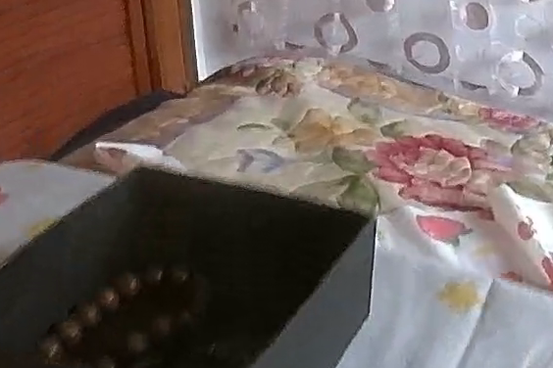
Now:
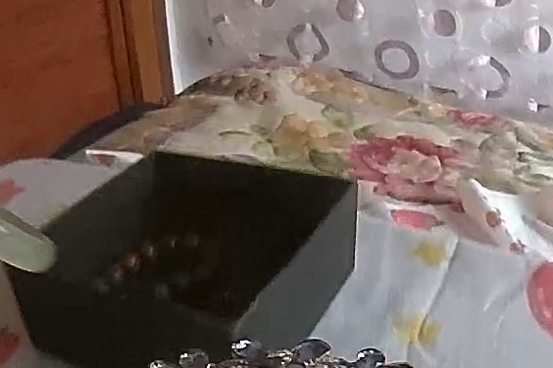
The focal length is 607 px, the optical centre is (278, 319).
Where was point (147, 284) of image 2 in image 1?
[121, 332]
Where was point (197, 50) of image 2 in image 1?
[222, 37]
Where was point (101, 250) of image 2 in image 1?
[75, 284]
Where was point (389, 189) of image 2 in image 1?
[415, 192]
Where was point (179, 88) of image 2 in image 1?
[202, 76]
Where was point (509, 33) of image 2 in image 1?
[543, 30]
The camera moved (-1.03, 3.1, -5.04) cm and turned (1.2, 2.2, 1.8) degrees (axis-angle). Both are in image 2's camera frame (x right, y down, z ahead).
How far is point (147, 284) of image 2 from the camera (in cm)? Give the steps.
In image 1: (121, 332)
Lens distortion: small
Without the rotation = (121, 332) rotated by (-1.2, -2.2, -1.8) degrees = (96, 350)
Disparity in y = 350 - 284 = 66 px
Pixels from centre = 350 - 319 = 31 px
Depth = (focal length × move down - pixels from centre × move ahead) / disparity = (607 × 3.1 - 31 × (-5.04)) / 66 = (1881.7 - (-156.24)) / 66 = 2037.94 / 66 = 30.9 cm
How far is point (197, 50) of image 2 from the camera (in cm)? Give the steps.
In image 1: (222, 37)
Lens distortion: too large to triangulate
Estimated depth ≈ 218.9 cm
